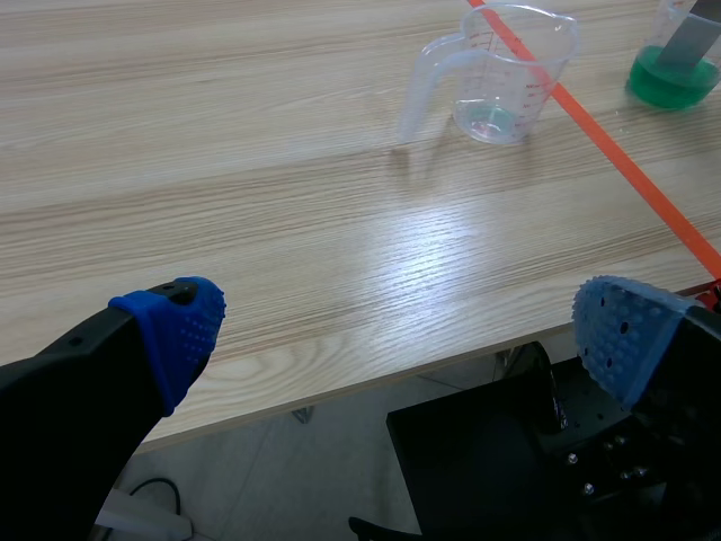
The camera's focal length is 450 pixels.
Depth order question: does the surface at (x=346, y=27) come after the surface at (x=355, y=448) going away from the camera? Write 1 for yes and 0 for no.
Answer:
0
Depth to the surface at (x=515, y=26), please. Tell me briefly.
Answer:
That's 37.3 centimeters.
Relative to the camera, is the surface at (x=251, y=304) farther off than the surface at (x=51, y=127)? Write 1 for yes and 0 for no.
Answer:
0
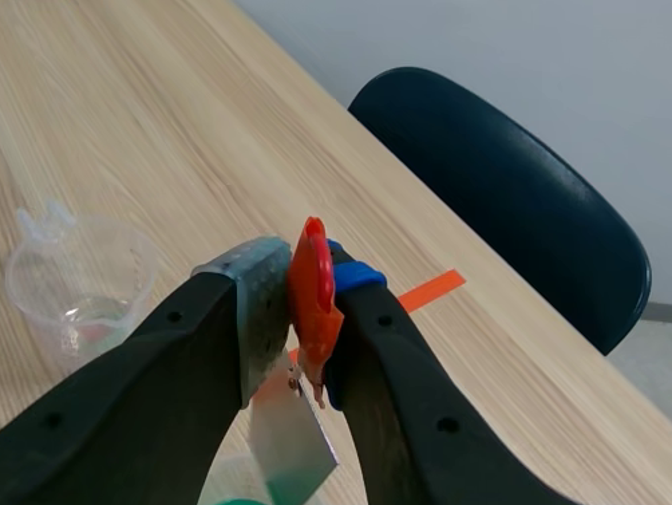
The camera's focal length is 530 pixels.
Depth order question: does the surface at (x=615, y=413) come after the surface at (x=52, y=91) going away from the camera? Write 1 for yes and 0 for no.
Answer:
0
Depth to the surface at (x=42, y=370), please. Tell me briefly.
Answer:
That's 38.8 centimeters.
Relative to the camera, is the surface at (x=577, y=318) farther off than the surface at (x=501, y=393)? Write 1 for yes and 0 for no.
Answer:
1
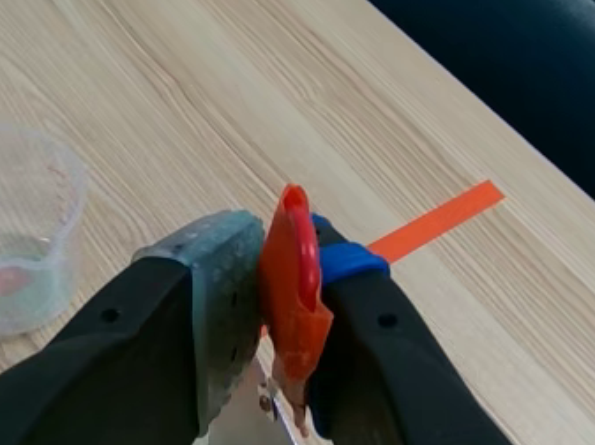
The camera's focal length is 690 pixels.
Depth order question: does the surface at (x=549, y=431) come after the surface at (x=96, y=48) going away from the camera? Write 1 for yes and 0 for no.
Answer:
0
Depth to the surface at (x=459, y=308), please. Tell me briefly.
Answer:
That's 44.9 centimeters.
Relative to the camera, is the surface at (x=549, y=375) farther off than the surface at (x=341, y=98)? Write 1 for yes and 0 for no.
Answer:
0
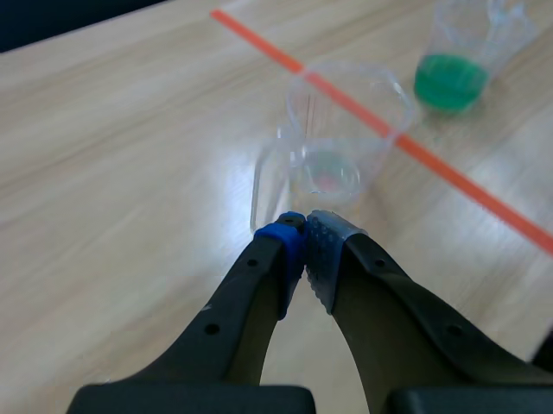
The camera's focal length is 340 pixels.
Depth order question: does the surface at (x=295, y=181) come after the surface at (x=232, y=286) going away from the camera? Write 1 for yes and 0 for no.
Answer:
1
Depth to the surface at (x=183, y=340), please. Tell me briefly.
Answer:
That's 6.3 centimeters.
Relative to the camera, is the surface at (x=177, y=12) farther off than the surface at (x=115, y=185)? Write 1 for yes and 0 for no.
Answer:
1
